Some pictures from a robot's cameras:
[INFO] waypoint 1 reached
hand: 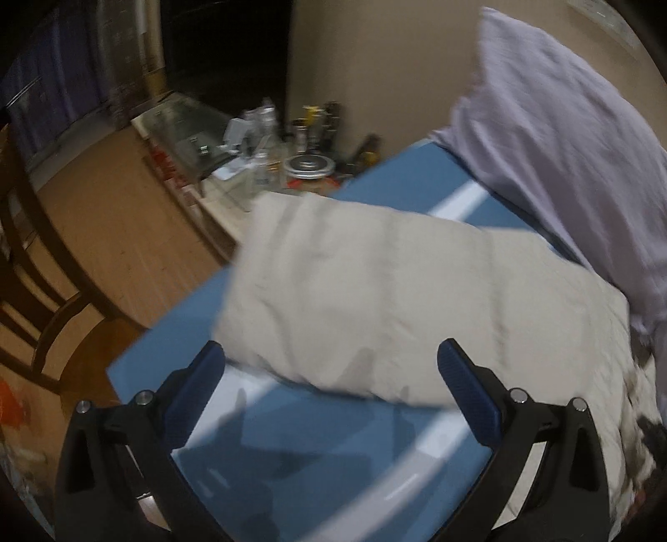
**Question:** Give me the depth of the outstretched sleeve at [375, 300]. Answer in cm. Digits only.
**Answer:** 17.9

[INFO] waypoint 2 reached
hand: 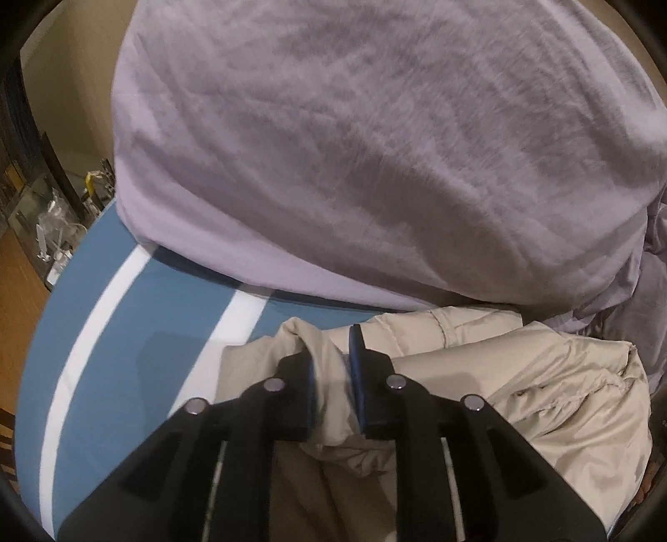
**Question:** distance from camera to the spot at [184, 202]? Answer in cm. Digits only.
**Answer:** 17.4

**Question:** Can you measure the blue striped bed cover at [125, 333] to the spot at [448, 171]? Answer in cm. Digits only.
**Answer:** 26.9

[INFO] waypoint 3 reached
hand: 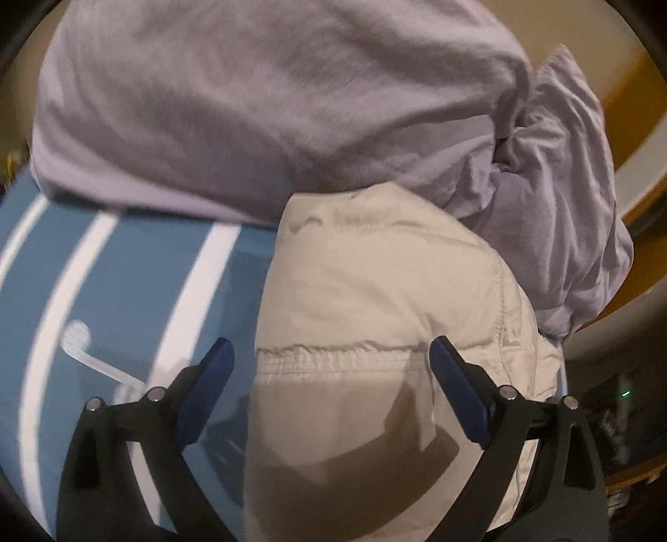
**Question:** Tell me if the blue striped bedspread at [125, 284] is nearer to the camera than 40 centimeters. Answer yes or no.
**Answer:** yes

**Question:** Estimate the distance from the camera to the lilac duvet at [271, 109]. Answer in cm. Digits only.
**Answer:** 15.0

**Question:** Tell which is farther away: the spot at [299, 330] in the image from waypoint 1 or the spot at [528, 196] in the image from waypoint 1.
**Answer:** spot at [528, 196] in the image from waypoint 1

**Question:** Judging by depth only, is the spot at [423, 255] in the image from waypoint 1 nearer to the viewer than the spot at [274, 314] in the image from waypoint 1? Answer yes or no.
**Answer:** no

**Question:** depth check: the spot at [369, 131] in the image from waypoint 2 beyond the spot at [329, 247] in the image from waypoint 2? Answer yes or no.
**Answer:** no

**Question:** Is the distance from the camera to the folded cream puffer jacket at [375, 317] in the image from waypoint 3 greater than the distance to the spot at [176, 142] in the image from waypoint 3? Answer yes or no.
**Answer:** no

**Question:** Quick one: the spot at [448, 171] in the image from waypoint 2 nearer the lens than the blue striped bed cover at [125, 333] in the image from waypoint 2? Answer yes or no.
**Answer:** yes

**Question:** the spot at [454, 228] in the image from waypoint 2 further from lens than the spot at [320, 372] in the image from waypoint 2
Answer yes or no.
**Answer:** yes

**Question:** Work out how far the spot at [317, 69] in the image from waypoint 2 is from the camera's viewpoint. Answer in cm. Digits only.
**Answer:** 9.4

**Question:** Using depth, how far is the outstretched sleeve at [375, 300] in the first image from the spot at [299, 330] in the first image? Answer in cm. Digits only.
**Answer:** 5.8

